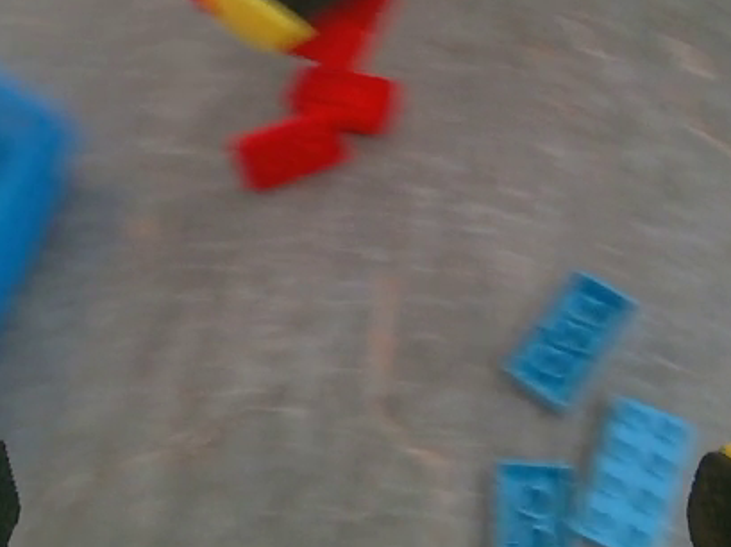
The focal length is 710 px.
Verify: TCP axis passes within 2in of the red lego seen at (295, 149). No.
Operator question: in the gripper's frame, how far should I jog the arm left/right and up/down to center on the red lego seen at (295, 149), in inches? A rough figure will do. Left 1in and down 3in.
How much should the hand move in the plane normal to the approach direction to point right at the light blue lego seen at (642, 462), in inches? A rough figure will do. Right 5in and down 6in.
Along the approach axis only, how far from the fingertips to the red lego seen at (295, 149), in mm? Approximately 333mm.
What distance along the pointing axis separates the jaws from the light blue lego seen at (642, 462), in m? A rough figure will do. Approximately 0.16m.
